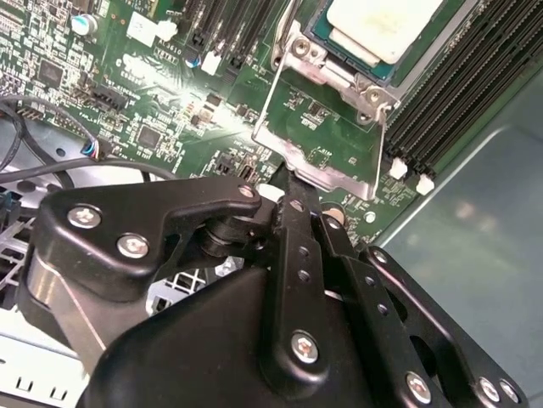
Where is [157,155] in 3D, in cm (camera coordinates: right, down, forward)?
(-6.8, -2.8, 20.3)

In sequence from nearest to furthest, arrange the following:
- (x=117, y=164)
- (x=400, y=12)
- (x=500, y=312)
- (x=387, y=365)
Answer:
(x=387, y=365), (x=400, y=12), (x=117, y=164), (x=500, y=312)

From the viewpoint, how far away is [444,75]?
0.173m

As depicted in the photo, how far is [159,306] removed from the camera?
0.157 metres

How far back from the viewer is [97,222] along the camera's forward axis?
70mm

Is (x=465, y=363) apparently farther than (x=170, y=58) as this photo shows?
No

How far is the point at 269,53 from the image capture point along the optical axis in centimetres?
17.1

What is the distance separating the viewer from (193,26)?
0.523ft

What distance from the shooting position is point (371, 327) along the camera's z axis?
0.252 feet

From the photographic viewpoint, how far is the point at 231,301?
0.072 meters

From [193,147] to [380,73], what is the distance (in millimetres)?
111

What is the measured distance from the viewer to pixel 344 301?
0.300ft

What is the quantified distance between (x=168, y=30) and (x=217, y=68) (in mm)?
26

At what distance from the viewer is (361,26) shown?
0.512ft

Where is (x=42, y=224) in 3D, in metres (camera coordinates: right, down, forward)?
(-0.044, 0.004, 0.065)

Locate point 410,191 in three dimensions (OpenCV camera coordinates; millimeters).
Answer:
(89, -7, 214)

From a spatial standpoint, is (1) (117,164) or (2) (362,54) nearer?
(2) (362,54)

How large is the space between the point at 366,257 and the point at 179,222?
6.6 centimetres

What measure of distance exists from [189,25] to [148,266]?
5.29 inches

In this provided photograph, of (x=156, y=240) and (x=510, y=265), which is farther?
(x=510, y=265)

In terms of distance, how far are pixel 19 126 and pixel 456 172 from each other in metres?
0.250

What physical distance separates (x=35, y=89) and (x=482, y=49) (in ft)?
0.773

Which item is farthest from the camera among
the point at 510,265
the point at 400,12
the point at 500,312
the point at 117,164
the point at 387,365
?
the point at 500,312
